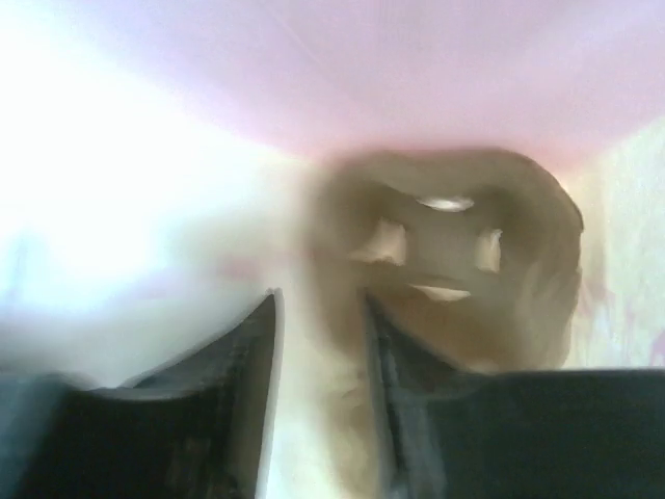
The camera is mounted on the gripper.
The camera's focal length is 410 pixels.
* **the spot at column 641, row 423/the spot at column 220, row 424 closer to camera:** spot at column 641, row 423
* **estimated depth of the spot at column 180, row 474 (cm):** 6.2
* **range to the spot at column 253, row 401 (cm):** 10.2
